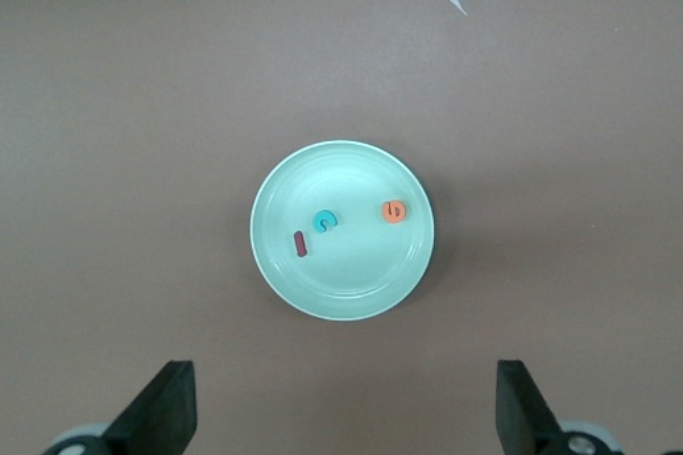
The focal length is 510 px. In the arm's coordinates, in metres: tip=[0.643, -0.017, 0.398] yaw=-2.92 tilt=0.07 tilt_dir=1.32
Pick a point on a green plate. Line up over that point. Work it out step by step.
Green plate: at (350, 285)
Going straight down, the gripper lands at: (382, 179)
Gap right in the image ≈ -0.038 m
Gap up in the image ≈ -0.120 m
Image right, in the arm's axes = (cos(yaw), sin(yaw)) = (cos(-2.92), sin(-2.92)) = (-0.976, -0.220)
Image up, in the arm's axes = (-sin(yaw), cos(yaw)) = (0.220, -0.976)
Move = gap right × image right + gap up × image up = -0.038 × (-0.976, -0.220) + (-0.120) × (0.220, -0.976) = (0.011, 0.125) m
New position = tip + move = (0.643, -0.017) + (0.011, 0.125) = (0.654, 0.108) m
Length of the move = √(0.011² + 0.125²) = 0.125 m
Lined up before moving (within 0.02 m)? 0.125 ≥ 0.02, so no
